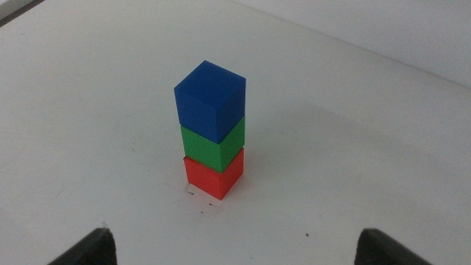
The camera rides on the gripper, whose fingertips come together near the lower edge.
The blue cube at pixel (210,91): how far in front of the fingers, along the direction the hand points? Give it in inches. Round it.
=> 10
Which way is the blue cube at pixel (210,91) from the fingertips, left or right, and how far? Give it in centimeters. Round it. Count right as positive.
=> -1
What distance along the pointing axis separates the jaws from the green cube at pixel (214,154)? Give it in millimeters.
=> 281
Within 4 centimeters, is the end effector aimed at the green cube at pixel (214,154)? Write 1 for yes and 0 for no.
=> 0
